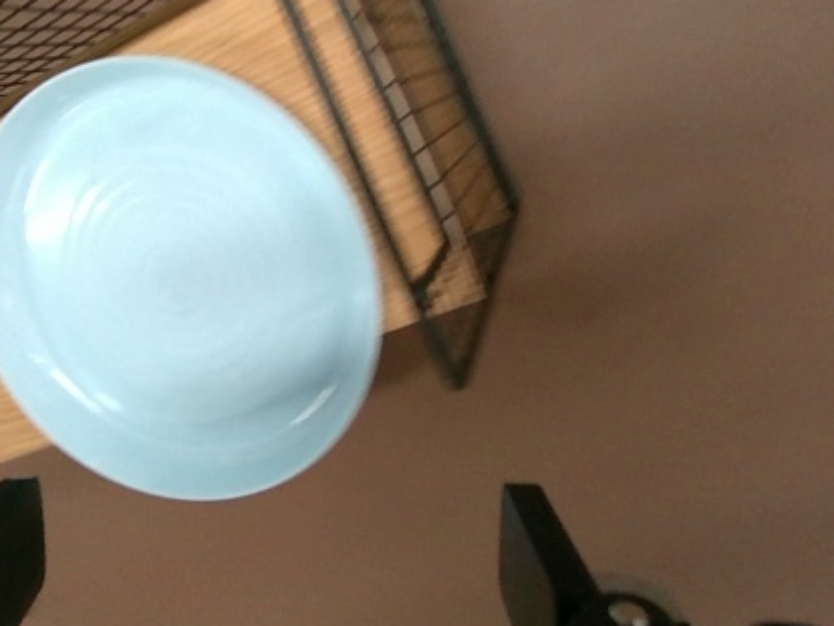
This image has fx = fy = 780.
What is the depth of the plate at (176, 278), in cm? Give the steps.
Actual span ≈ 17.8 cm
Edge pixels: (174, 59), (174, 496)
Span in pixels = 496 - 59 = 437 px
Distance from the camera = focal length × actual span / span in pixels = 780 × 17.8 / 437 = 31.8 cm
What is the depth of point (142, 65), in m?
0.293
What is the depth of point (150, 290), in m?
0.319
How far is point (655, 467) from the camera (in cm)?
45.1
